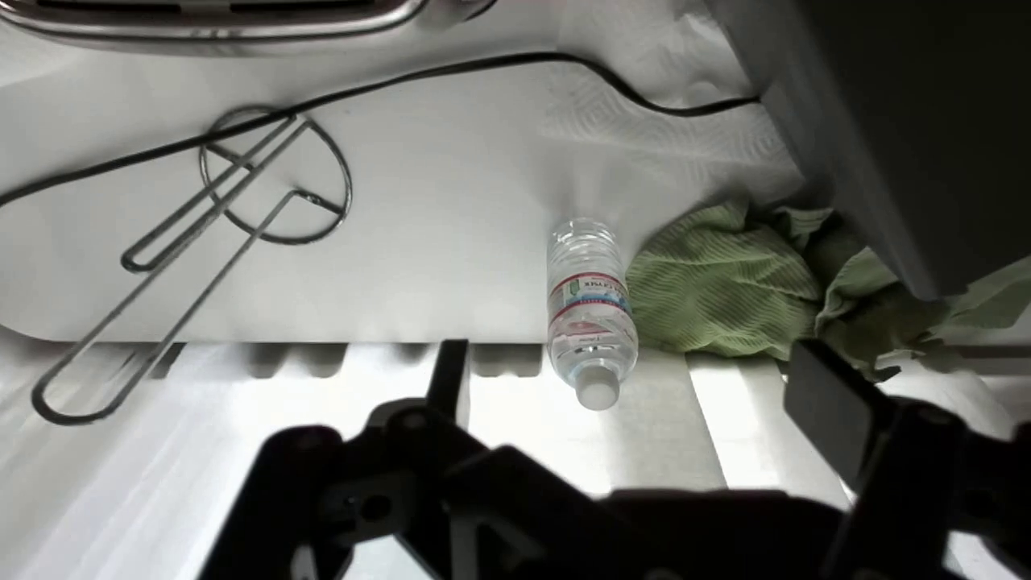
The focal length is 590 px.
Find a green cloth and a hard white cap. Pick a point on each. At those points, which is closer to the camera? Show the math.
Green cloth: at (750, 280), depth ≈ 50.0 cm
Hard white cap: at (596, 385), depth ≈ 36.3 cm
Depths: 36.3 < 50.0
Answer: hard white cap
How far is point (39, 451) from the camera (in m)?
0.526
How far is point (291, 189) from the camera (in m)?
0.507
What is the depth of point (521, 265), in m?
0.543
